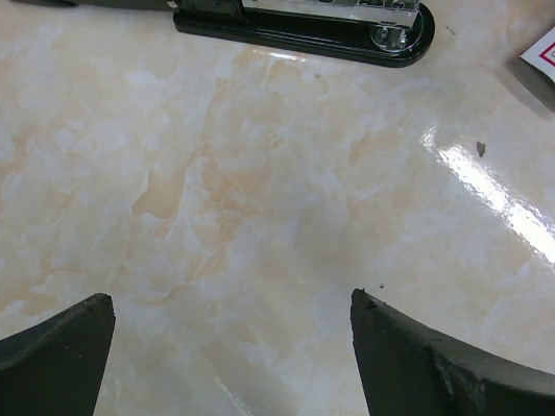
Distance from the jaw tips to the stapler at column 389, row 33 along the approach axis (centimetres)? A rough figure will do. About 16 cm
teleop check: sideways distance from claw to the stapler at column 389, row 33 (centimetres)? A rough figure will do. 9 cm to the right
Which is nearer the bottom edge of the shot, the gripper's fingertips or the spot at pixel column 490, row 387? The spot at pixel column 490, row 387
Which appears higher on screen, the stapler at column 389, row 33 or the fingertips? The stapler at column 389, row 33
